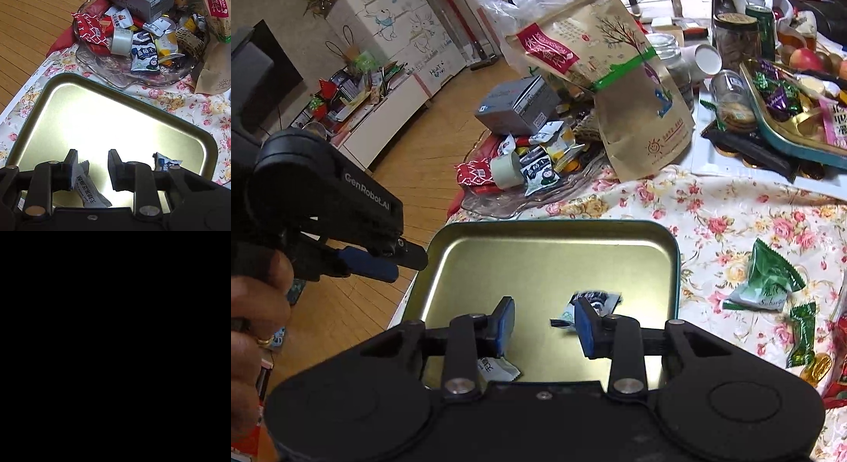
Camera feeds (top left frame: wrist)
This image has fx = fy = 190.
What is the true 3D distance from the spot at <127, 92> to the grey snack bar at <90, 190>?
0.157 m
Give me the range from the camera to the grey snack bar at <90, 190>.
0.257 m
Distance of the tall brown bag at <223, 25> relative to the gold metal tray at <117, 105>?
0.207 m
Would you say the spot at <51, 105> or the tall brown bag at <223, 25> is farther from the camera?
the spot at <51, 105>
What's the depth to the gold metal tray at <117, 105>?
0.308 m
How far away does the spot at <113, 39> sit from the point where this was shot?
0.292 m
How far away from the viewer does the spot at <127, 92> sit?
0.302 m
